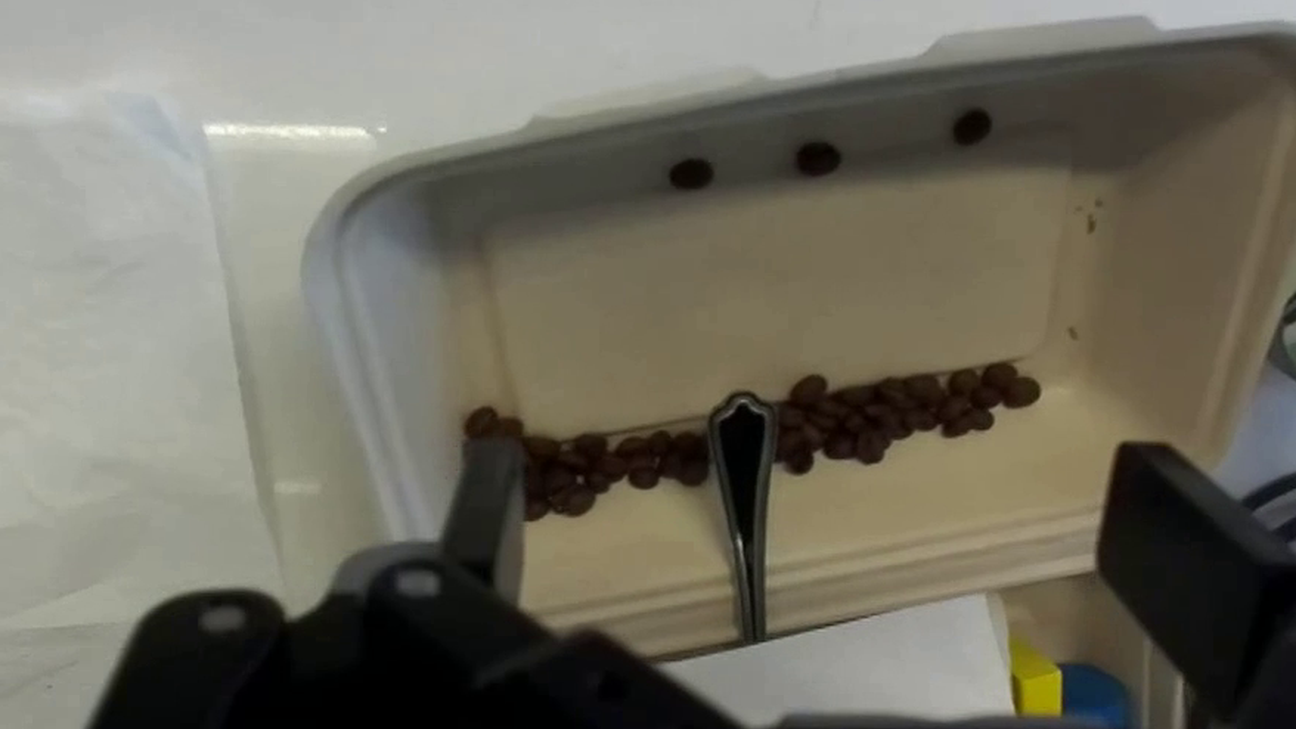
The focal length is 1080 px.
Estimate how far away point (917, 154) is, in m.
0.285
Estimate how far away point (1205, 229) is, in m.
0.286
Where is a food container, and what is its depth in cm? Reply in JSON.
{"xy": [576, 295], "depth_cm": 29.4}
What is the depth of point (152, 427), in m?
0.308
